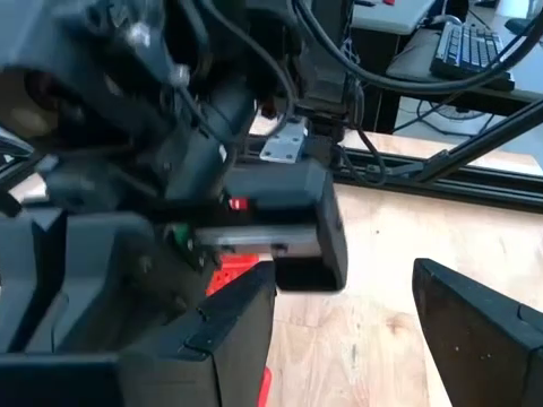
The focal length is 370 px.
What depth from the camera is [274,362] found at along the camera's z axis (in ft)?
0.967

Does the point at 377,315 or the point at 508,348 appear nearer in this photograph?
the point at 508,348

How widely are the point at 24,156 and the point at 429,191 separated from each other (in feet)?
1.746

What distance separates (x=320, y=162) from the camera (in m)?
0.504

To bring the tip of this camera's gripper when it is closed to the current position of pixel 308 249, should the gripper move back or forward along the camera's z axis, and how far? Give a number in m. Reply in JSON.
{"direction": "forward", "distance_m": 0.020}

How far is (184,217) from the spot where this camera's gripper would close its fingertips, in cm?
6.1

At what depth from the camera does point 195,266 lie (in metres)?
0.144

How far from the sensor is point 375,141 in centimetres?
59.7

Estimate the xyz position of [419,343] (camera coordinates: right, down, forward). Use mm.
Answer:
(129, 122, 307)

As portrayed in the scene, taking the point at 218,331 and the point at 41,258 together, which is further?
the point at 41,258

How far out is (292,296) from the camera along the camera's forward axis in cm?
34.7

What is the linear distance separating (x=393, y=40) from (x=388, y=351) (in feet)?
2.090

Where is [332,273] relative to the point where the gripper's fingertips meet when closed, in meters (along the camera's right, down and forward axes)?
(0.002, 0.006, 0.027)

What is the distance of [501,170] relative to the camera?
50.8cm

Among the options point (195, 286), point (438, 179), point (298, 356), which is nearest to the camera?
point (195, 286)

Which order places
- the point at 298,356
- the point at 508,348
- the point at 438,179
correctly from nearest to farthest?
1. the point at 508,348
2. the point at 298,356
3. the point at 438,179

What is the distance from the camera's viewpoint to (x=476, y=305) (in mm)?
69

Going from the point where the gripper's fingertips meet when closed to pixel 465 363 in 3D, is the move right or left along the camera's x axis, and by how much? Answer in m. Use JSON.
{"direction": "right", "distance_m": 0.020}

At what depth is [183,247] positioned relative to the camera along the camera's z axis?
0.137m

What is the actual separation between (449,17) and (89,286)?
1190mm

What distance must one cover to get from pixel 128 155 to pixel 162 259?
3.8 centimetres

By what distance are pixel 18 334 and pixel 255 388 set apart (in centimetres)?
8.4

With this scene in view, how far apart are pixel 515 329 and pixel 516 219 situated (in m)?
0.477

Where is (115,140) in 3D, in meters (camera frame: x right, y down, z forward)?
(-0.051, -0.021, 0.126)

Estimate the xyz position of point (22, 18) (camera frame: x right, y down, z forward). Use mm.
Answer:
(-65, -49, 103)

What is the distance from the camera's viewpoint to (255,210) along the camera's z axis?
0.389ft
